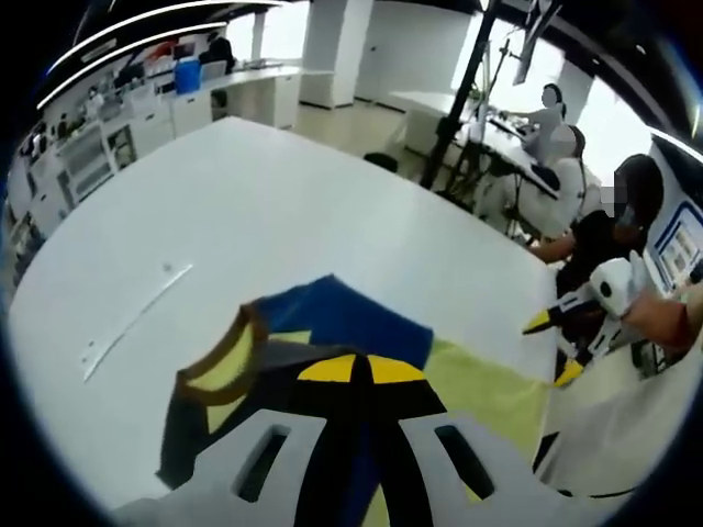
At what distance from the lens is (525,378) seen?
9.55 inches

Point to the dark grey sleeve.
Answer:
(288, 354)

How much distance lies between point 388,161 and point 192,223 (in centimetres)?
165.0

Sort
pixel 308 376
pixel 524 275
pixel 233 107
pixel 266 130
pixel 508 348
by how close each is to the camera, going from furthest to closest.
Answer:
pixel 233 107
pixel 266 130
pixel 524 275
pixel 508 348
pixel 308 376

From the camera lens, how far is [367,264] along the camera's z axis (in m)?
0.330

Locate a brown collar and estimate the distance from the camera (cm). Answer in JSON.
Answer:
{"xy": [214, 362], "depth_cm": 20.0}

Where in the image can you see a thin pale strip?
(132, 321)

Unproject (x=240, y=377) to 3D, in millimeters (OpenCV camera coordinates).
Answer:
(-126, 123, 198)

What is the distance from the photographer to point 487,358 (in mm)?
260

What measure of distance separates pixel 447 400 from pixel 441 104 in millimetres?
2176

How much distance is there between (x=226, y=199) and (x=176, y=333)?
261mm

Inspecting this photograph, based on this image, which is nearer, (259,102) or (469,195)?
(469,195)

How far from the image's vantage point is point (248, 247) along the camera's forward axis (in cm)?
31.2

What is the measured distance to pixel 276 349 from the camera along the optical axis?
227mm

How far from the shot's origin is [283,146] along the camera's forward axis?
53.1cm

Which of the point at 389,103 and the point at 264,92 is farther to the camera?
the point at 389,103

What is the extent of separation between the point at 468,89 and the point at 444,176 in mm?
1933

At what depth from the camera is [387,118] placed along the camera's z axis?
3368 millimetres

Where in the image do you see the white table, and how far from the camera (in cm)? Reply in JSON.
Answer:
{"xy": [275, 209], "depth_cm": 37.3}

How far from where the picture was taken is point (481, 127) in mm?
429

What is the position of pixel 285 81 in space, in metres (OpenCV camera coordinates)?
(-0.856, -2.018, 1.970)
